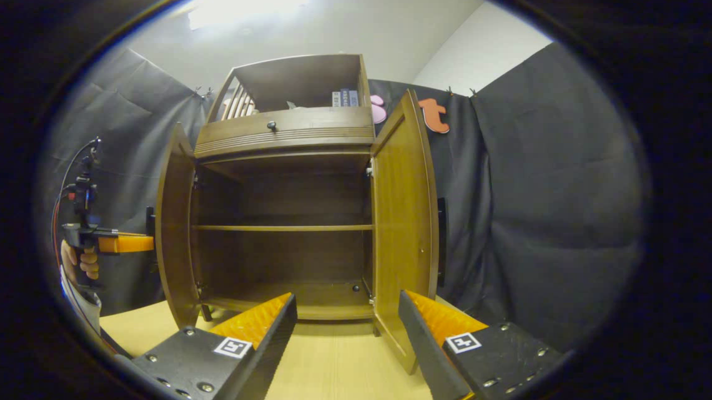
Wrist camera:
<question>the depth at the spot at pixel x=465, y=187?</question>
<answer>Around 91.5 centimeters.</answer>
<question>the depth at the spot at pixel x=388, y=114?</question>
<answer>Around 99.7 centimeters.</answer>
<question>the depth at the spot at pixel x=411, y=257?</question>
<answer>Around 27.3 centimeters.</answer>
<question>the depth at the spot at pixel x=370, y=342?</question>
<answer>Around 44.9 centimeters.</answer>
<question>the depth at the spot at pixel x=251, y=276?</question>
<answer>Around 74.7 centimeters.</answer>
